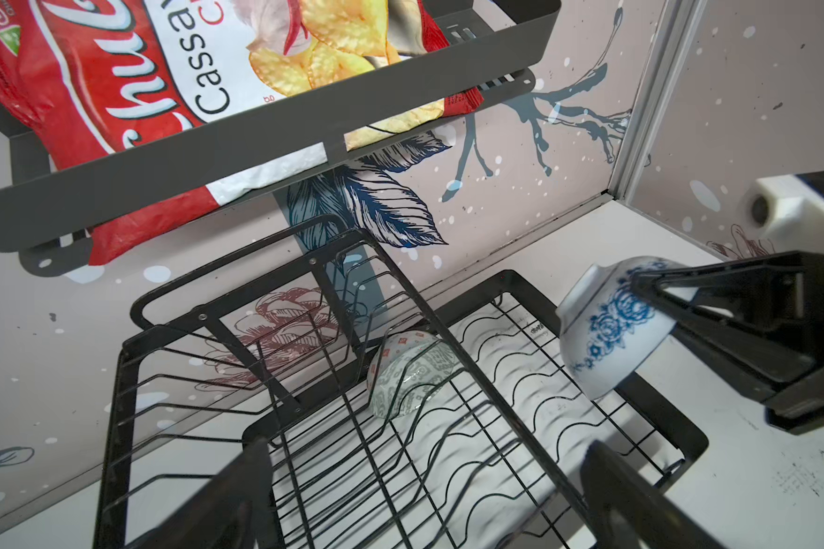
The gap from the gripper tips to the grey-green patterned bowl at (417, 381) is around 34.8 centimeters.
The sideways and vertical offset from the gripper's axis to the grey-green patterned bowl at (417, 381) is 0.4 centimeters to the left and 22.8 centimeters down.
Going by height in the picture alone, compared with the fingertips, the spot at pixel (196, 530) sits lower.
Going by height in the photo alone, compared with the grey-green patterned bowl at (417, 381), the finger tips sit lower.
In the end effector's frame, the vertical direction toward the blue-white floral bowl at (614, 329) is down.
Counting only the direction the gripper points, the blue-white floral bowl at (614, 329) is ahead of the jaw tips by 10.4 centimeters.
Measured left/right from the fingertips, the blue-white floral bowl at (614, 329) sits 12.5 centimeters to the right.
